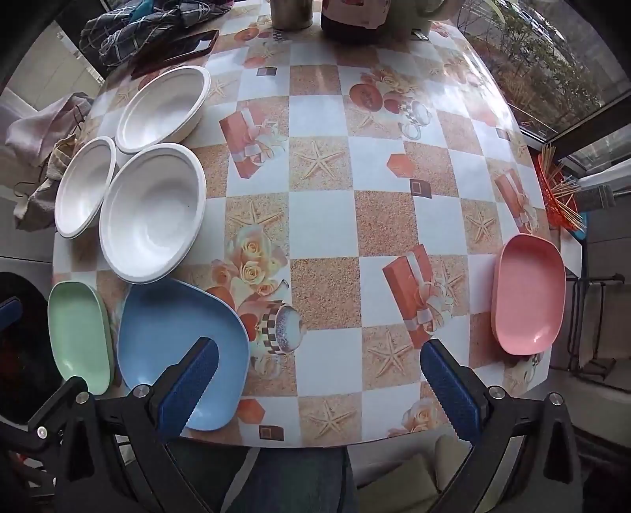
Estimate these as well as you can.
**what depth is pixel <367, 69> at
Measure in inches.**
11.6 inches or so.

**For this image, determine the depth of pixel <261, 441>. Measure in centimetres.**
The camera is 25.7 centimetres from pixel <261, 441>.

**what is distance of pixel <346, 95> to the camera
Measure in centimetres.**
Around 28.9 centimetres.

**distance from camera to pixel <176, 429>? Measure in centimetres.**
Its depth is about 6.5 centimetres.

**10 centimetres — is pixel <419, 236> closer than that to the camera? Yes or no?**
no

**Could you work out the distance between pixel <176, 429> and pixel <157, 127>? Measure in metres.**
Around 0.372 metres.

